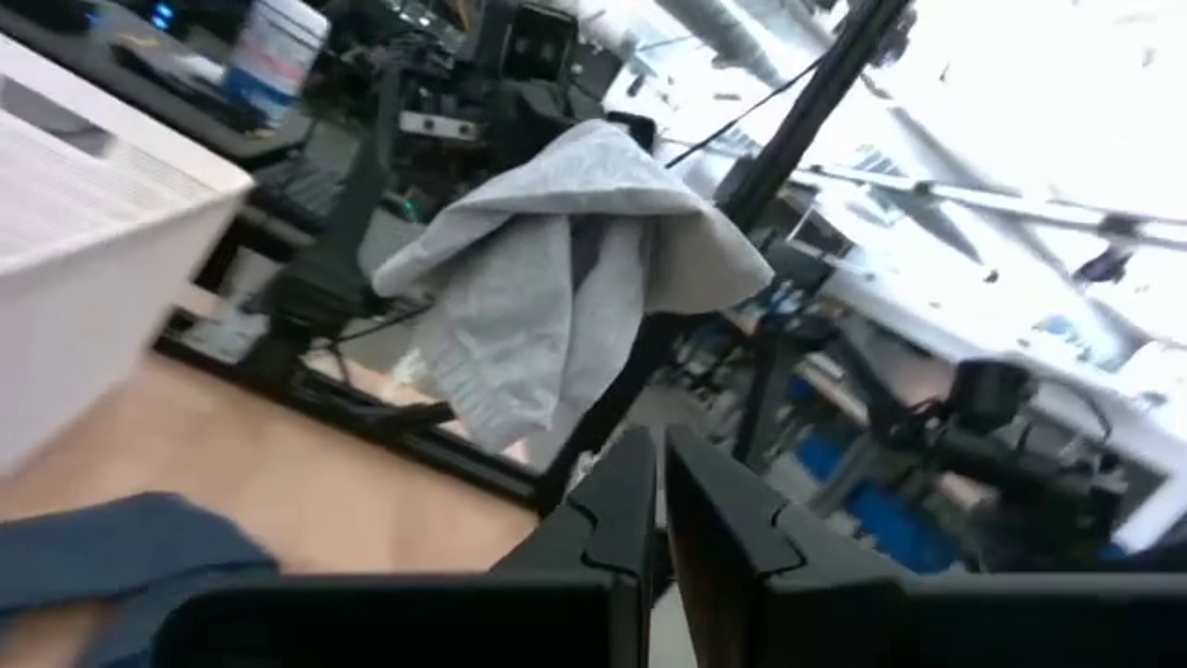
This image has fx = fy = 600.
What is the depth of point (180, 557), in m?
0.394
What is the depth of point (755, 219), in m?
0.692
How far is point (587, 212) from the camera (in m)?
0.289
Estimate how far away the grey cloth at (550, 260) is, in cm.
30.3
